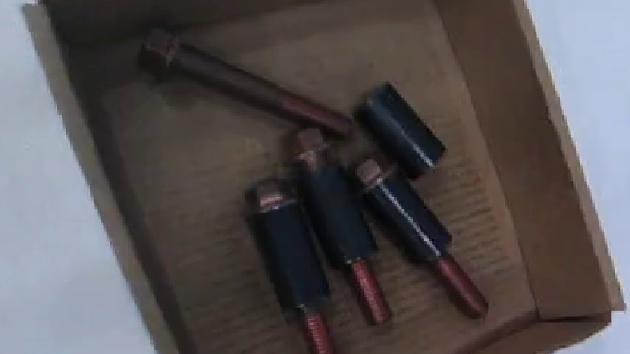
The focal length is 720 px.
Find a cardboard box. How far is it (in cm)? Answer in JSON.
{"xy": [328, 22], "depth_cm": 25.8}
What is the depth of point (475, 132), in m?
0.28
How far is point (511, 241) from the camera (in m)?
0.28
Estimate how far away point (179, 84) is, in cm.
23.7
